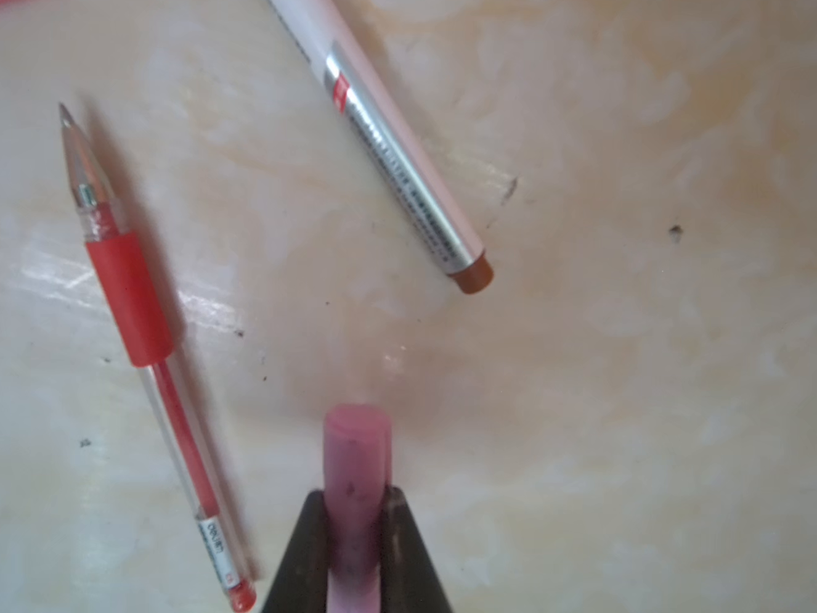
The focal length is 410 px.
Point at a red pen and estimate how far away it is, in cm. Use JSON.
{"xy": [114, 250], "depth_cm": 9.1}
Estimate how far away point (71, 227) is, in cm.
9.7
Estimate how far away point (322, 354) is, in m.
0.111
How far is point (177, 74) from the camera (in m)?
0.088
